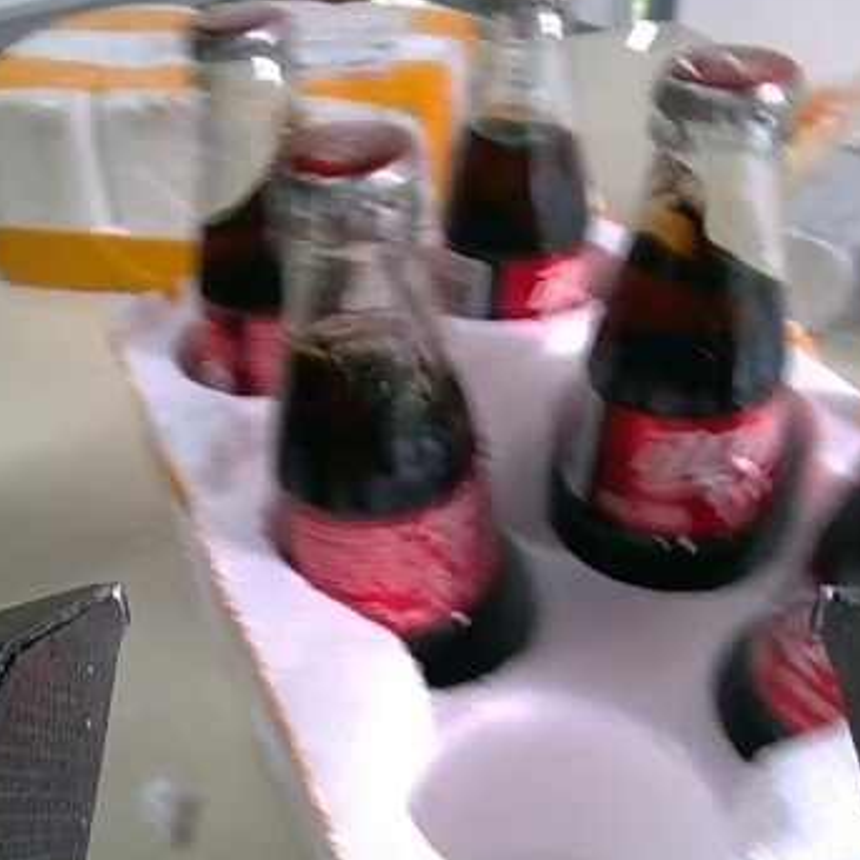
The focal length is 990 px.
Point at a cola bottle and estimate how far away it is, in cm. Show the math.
Pixel: (384, 505)
Opposite edges: (280, 432), (459, 385)
Size in the image = sqrt((459 - 280)^2 + (432 - 385)^2) = 185 px
Real size ≈ 4.1 cm
Depth = focal length * real size / size in the image = 990 * 4.1 / 185 = 21.9 cm
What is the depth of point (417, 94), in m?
0.483
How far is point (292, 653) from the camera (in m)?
0.214
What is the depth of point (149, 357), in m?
0.309
